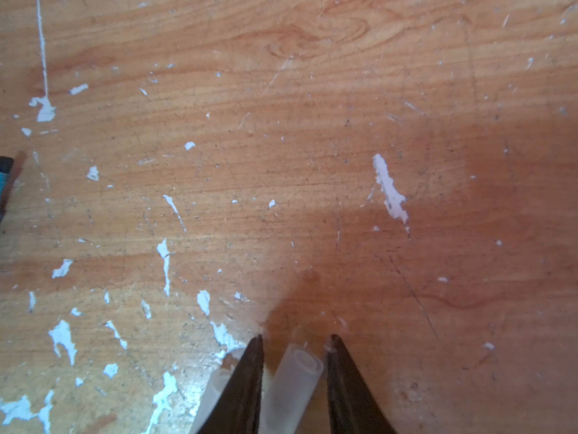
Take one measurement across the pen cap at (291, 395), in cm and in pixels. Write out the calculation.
Actual span ≈ 1.6 cm
Opposite edges: (270, 385), (308, 403)
Apparent span = sqrt((308 - 270)^2 + (403 - 385)^2) = 42 px
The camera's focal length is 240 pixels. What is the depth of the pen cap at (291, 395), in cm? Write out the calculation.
Distance from the camera = focal length * actual span / apparent span = 240 * 1.6 / 42 = 9.1 cm
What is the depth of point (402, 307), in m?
0.096
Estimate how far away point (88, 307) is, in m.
0.112
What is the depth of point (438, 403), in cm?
9.2
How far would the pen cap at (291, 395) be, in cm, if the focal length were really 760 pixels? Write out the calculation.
Distance from the camera = focal length * actual span / apparent span = 760 * 1.6 / 42 = 29.0 cm
